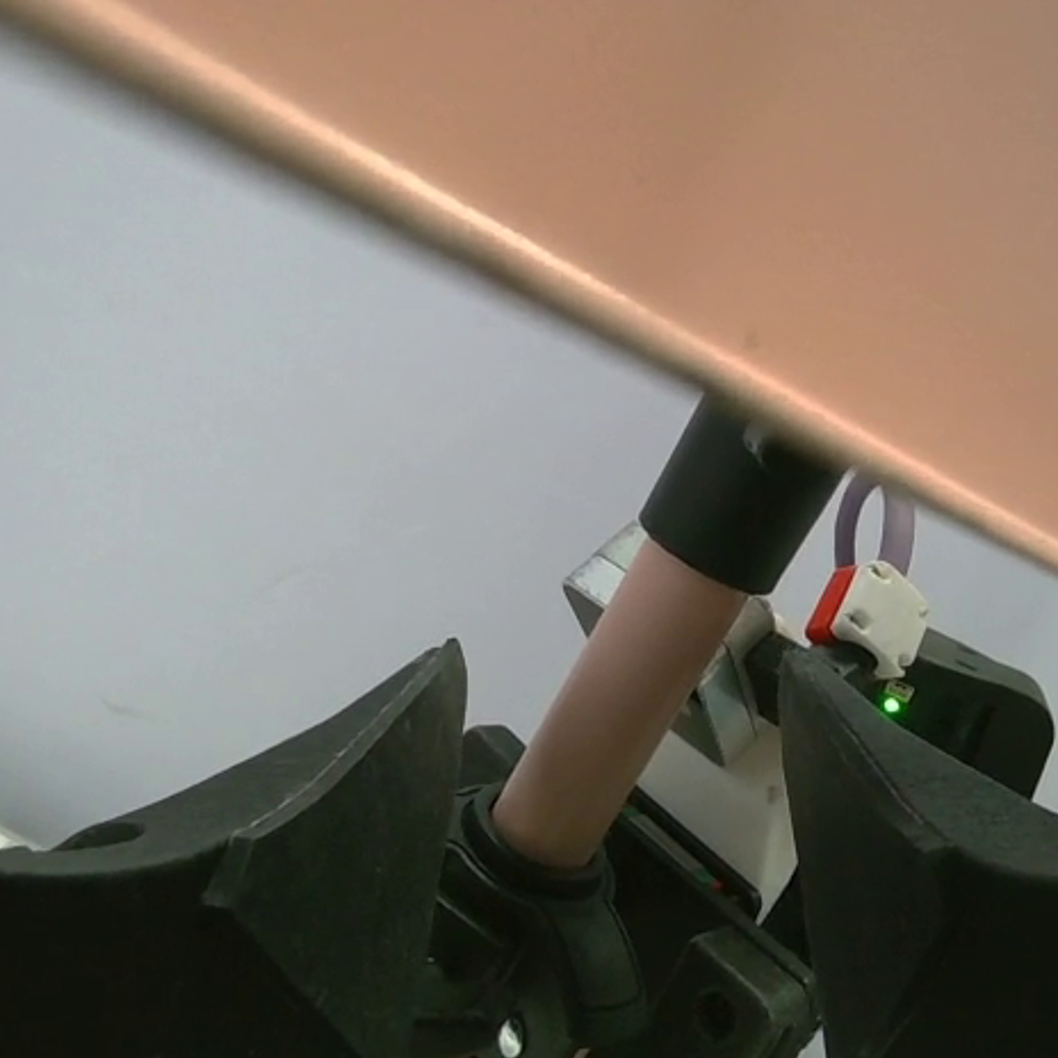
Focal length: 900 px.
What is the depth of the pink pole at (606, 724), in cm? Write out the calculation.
Actual size ~ 5.8 cm
Edges: (531, 855), (694, 573)
Size in the image = sqrt((694 - 531)**2 + (855 - 573)**2) = 326 px
Depth = focal length * actual size / size in the image = 900 * 5.8 / 326 = 16.0 cm
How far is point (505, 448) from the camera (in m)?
0.481
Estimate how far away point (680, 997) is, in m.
0.159
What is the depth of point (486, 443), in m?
0.481
